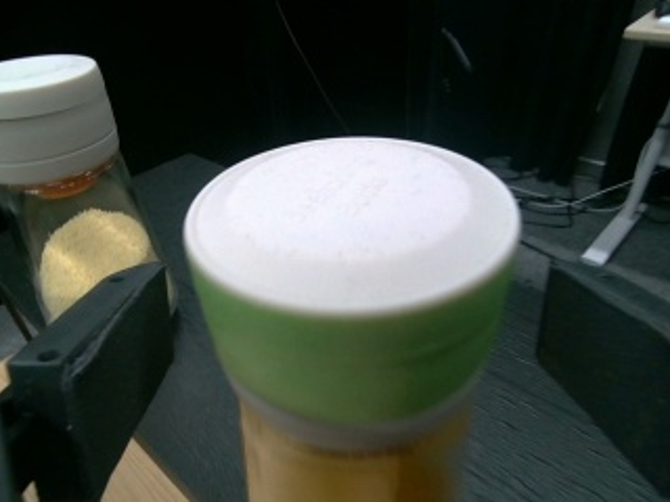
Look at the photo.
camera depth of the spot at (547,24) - 1.80 m
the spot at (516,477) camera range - 0.17 m
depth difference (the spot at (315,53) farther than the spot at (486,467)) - 1.22 m
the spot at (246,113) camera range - 1.51 m
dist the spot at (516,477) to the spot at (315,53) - 1.42 m
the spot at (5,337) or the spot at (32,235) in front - the spot at (32,235)
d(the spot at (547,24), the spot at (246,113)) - 1.24 m
